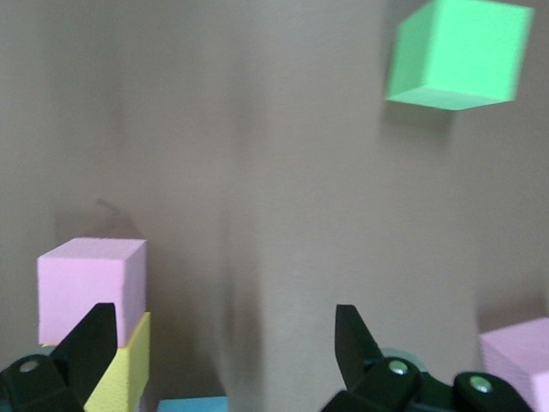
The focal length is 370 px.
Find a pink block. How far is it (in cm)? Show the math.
Location: (88, 271)
Edges: (38, 292), (144, 292)
Size in the image = 144 − 38 = 106 px
Physical size ≈ 7.7 cm
Distance from the camera = focal length × physical size / size in the image = 370 × 7.7 / 106 = 26.9 cm
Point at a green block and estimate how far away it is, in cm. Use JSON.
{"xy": [461, 46], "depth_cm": 24.1}
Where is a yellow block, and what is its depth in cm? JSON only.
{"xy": [118, 392], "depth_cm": 25.5}
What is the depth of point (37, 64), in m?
0.29
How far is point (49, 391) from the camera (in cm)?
8.9
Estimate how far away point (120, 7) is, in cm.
29.1
